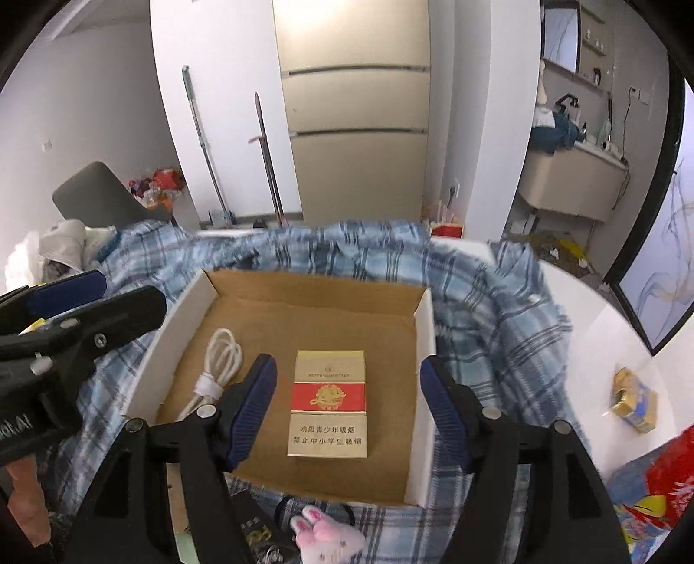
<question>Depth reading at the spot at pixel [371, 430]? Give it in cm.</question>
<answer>18.8 centimeters</answer>
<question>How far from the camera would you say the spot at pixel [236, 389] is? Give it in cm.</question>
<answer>8.4 centimeters</answer>
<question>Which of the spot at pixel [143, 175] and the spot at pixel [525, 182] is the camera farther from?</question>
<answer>The spot at pixel [143, 175]</answer>
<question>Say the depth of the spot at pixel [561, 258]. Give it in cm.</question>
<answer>137.4 centimeters</answer>
